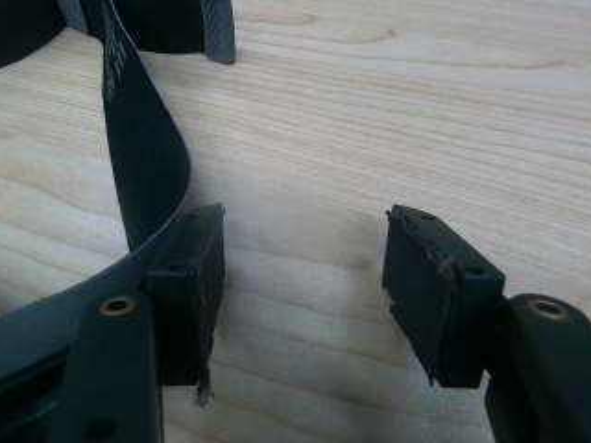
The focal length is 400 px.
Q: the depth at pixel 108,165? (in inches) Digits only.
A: 5.0
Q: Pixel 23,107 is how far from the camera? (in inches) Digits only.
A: 5.4
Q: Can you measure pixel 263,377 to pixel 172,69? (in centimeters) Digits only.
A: 11.7
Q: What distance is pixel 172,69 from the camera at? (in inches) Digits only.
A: 5.9
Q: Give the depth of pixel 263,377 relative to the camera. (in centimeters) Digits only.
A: 9.7
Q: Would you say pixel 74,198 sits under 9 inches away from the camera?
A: yes
